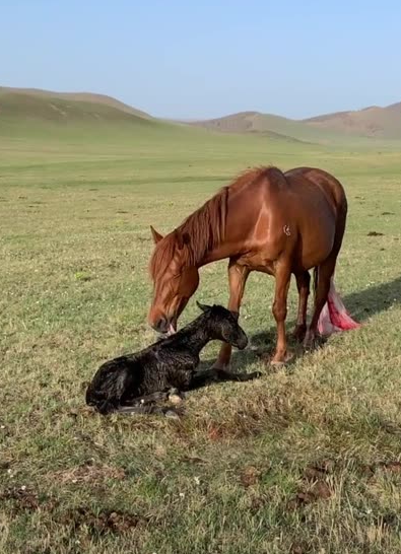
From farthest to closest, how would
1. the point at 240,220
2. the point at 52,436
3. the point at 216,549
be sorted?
the point at 240,220 > the point at 52,436 > the point at 216,549

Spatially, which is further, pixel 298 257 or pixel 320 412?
pixel 298 257

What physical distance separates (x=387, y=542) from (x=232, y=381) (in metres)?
2.72

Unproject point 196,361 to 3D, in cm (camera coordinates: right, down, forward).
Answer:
(-4, 76, 608)

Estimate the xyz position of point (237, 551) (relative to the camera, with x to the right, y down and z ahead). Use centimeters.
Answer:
(20, 149, 370)

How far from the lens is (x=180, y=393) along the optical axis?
5.96m

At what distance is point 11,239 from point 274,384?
11.4 meters

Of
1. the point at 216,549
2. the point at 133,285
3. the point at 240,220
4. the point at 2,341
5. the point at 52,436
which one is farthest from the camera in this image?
the point at 133,285

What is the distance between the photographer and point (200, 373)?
20.6 feet

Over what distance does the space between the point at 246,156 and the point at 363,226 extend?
47.5 meters

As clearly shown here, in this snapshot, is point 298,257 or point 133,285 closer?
point 298,257

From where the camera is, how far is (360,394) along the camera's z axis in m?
5.99

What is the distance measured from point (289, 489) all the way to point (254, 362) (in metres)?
2.72

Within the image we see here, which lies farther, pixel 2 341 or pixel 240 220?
pixel 2 341

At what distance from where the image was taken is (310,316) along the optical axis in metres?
9.24

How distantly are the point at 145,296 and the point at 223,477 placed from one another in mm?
5907

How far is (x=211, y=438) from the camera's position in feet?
16.8

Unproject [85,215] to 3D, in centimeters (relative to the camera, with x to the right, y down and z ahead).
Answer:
(-366, -196, 2158)

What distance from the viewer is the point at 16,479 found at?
14.9 feet

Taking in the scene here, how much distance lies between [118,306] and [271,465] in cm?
524

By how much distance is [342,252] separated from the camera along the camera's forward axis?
14.2m

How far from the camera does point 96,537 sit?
3.81 meters

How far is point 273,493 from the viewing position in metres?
4.29
